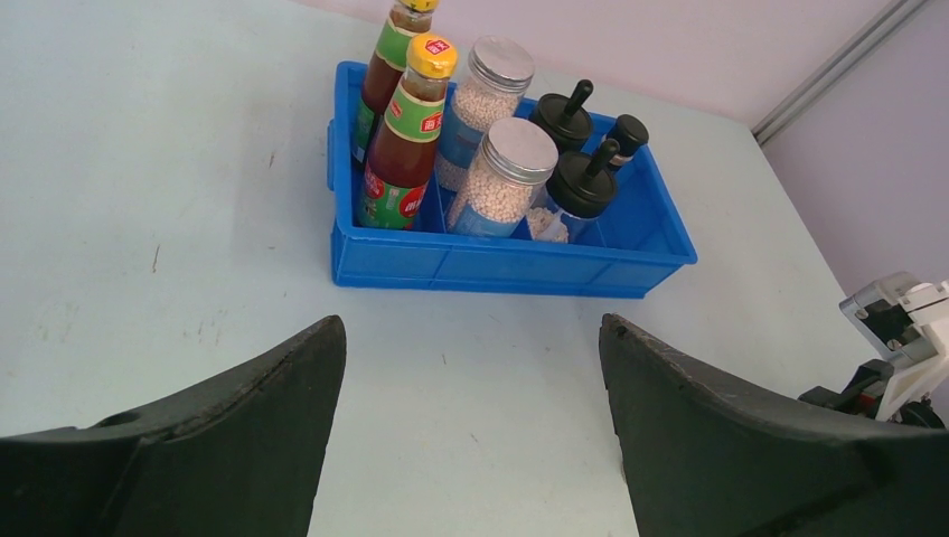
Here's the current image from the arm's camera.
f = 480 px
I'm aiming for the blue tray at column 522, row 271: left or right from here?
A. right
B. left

A

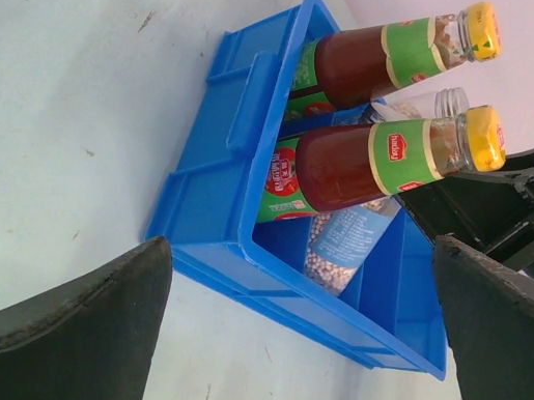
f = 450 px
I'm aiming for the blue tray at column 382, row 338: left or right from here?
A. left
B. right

B

